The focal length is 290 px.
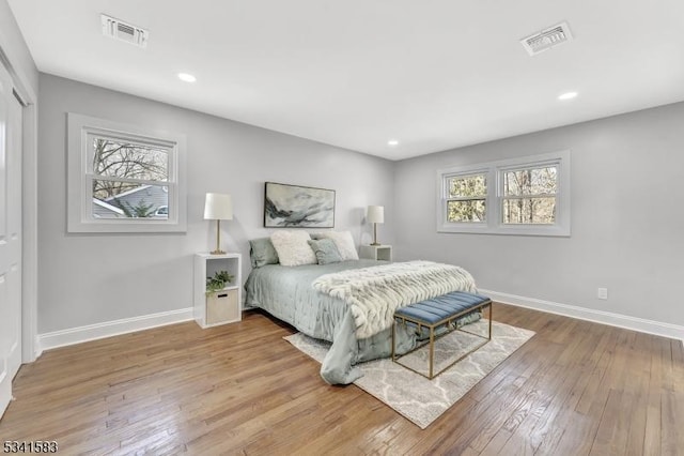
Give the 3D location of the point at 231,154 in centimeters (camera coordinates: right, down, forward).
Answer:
(-138, -92, 360)

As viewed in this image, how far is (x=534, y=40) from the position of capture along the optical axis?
1.98m

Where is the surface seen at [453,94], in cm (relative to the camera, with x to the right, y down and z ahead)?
(110, -132, 285)

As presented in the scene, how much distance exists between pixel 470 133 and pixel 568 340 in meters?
2.72

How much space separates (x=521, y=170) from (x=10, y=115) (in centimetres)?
524

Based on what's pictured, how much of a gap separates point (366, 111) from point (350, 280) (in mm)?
1958

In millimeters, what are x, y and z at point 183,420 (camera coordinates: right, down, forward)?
(-923, 1116, 1677)

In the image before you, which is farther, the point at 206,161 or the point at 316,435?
the point at 206,161

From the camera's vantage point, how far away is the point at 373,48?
2113mm

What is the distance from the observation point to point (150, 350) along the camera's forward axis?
2.54 m

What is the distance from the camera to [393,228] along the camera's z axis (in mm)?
5703

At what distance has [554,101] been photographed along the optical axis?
295 centimetres

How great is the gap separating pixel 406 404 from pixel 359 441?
45cm

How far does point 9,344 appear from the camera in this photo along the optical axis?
73.9 inches

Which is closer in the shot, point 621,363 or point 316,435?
point 316,435

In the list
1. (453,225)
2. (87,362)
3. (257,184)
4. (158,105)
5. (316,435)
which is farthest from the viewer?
(453,225)

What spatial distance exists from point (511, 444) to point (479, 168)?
3.79 m

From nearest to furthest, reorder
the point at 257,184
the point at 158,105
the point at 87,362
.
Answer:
the point at 87,362 → the point at 158,105 → the point at 257,184

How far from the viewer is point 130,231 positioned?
115 inches

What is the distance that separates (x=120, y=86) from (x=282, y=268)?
7.89 feet

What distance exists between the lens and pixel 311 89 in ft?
9.07

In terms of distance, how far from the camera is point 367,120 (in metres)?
3.56

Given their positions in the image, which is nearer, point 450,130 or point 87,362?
point 87,362
